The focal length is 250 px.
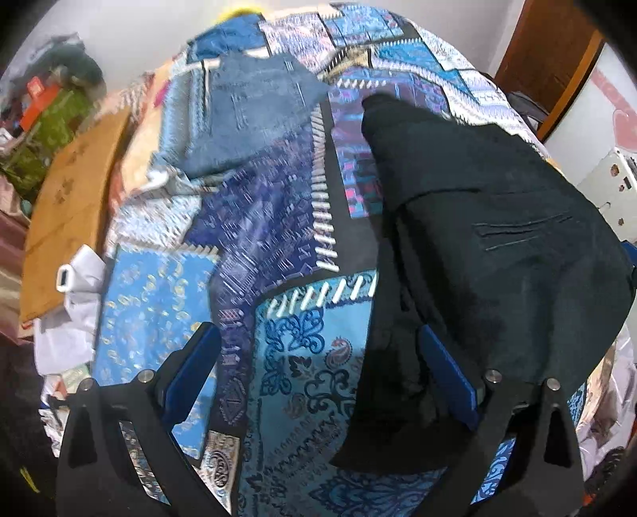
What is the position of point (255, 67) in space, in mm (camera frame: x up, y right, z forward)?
(376, -125, 368)

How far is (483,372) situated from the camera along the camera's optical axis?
64mm

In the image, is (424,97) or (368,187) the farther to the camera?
(424,97)

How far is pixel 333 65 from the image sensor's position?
1.150ft

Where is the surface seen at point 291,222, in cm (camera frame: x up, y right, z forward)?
(2.6, -2.1, 18.6)

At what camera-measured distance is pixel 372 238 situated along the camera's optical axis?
14.9 cm

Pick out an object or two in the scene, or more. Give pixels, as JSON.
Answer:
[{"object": "pants", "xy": [498, 255]}, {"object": "wooden board", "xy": [68, 207]}]

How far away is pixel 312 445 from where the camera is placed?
0.096 meters

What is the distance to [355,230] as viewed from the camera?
15.5cm

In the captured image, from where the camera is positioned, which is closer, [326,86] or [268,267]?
[268,267]

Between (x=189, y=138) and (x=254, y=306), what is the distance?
32.1cm

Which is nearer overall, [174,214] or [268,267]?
[268,267]

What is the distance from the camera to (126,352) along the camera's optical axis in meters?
0.189

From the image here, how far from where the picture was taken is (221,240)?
0.224 m

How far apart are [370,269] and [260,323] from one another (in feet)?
0.276

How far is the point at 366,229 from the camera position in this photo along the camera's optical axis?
6.03 inches

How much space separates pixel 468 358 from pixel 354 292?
7.3 cm

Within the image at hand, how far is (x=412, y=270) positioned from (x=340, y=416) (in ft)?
0.274
